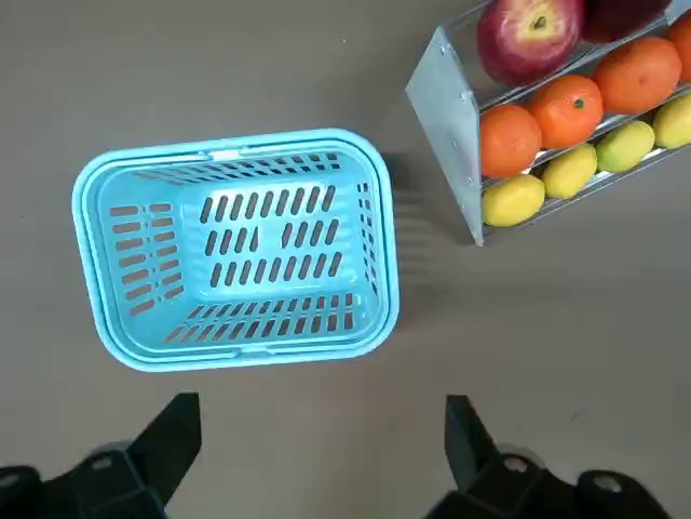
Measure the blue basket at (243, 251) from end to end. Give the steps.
Real size ~ 32.2 cm
Opposite edges: (83, 266), (393, 238)
Size in pixels = sqrt((393 - 83)**2 + (266 - 238)**2) = 311 px
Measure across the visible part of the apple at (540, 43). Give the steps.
Real size ~ 7.4 cm
Opposite edges: (477, 43), (577, 43)
Size in pixels = 577 - 477 = 100 px
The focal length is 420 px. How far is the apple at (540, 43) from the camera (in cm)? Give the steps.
Depth = focal length * real size / size in pixels = 420 * 7.4 / 100 = 31.1 cm
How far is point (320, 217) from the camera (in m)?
0.594
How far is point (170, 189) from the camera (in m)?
0.559
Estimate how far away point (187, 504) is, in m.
0.677
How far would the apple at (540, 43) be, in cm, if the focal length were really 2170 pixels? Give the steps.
Depth = focal length * real size / size in pixels = 2170 * 7.4 / 100 = 160.6 cm
